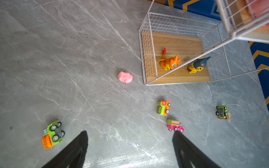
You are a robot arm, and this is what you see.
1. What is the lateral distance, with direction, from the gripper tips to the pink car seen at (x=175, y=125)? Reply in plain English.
14.4 cm to the right to line up with the pink car seen at (x=175, y=125).
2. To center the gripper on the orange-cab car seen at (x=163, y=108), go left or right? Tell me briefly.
Should be right.
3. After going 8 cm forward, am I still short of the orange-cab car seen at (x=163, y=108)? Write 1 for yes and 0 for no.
1
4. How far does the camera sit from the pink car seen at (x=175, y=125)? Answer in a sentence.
That's 30.0 cm.
